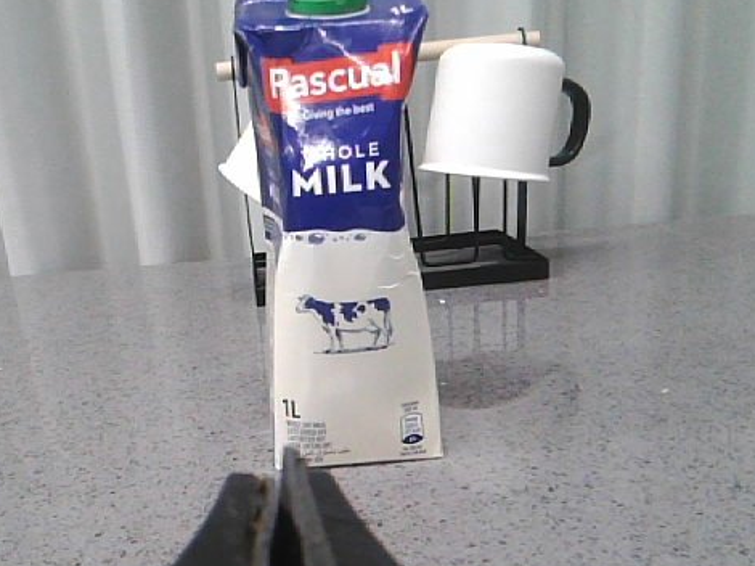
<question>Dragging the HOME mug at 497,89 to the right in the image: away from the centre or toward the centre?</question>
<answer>Away from the centre</answer>
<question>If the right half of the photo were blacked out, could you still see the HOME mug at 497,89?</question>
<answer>No</answer>
